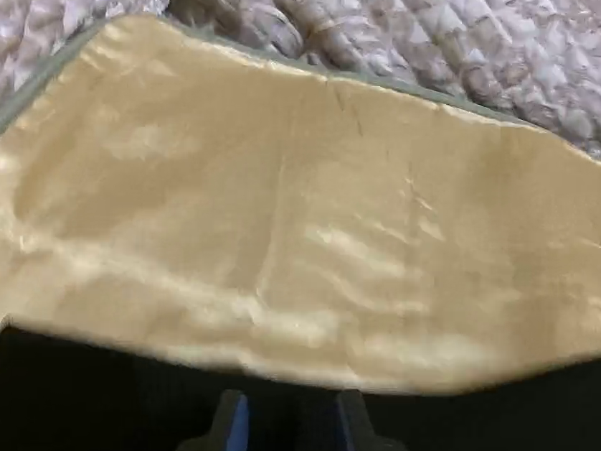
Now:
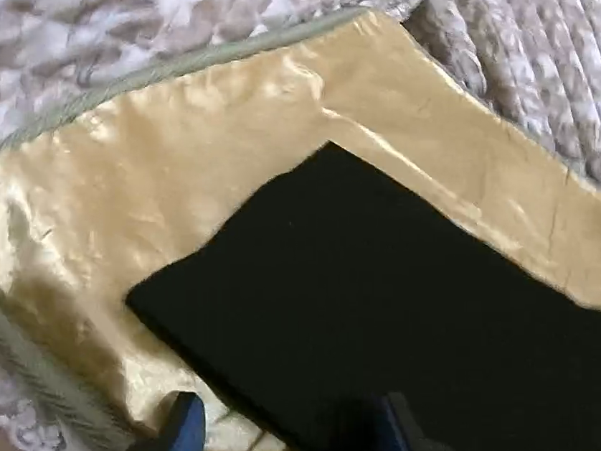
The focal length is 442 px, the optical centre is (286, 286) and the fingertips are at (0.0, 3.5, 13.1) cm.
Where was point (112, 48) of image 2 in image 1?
out of view
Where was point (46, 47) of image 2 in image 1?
out of view
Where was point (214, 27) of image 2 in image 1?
out of view
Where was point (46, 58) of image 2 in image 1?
out of view
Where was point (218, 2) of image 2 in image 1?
out of view
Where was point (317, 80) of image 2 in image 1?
[2, 209]
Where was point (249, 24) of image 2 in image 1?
out of view
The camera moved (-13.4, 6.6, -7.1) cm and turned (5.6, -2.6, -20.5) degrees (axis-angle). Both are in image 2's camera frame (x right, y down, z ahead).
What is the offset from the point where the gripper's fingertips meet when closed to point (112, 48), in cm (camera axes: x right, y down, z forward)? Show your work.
Same point in image 1: out of view, so can't triangulate
Depth by eye ≈ 18.8 cm
Right of the camera ≈ -8.8 cm
Down from the camera ≈ -12.1 cm
Offset = (right, down, depth) - fingertips = (-8.8, -12.1, 18.8) - (0.0, 3.5, 13.1) = (-8.8, -15.6, 5.7) cm
Between the fingers? no
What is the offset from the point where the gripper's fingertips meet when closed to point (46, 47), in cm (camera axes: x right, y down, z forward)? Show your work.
Same point in image 1: out of view, so can't triangulate
Depth by eye ≈ 17.3 cm
Right of the camera ≈ -12.0 cm
Down from the camera ≈ -12.0 cm
Offset = (right, down, depth) - fingertips = (-12.0, -12.0, 17.3) - (0.0, 3.5, 13.1) = (-12.0, -15.5, 4.2) cm
Between the fingers? no
